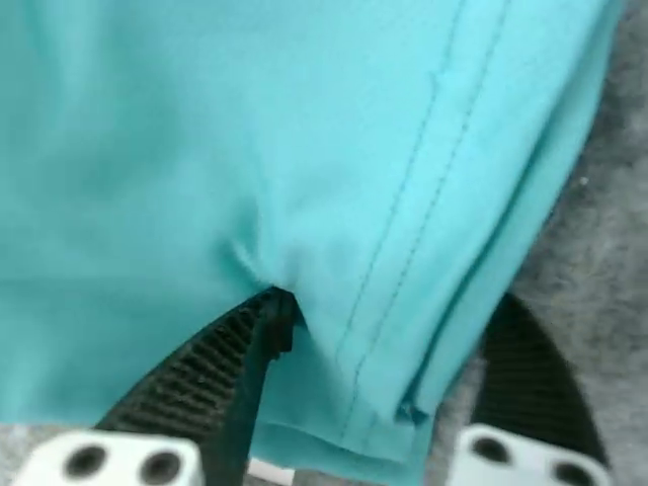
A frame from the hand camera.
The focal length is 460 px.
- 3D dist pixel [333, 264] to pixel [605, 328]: 3in
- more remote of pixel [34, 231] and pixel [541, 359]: pixel [34, 231]
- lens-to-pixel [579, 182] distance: 4in
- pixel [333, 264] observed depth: 4in
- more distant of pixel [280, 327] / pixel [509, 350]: pixel [280, 327]
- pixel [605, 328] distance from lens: 4in
